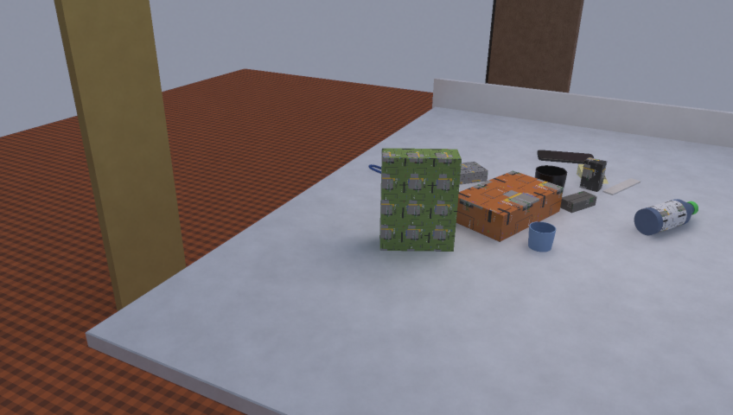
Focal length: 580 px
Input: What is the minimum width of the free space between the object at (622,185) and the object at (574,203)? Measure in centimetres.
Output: 8 cm
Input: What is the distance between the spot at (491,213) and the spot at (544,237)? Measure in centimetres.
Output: 11 cm
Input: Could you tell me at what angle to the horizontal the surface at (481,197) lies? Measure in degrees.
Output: 0°
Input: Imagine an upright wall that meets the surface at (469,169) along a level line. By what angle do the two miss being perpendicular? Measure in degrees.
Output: 2°
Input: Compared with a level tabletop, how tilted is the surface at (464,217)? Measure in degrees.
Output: 90°
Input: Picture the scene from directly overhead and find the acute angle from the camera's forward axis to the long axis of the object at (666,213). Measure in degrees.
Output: 61°
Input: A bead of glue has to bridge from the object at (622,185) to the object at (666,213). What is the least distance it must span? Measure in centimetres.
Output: 14 cm
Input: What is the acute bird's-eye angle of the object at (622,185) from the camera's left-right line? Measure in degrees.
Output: 39°
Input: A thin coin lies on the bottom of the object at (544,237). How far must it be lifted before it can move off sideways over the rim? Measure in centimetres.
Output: 4 cm
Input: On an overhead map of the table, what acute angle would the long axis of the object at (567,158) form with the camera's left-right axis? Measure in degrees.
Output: 12°
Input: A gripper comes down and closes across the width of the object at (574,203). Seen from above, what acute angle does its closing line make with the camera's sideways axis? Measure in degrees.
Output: 58°
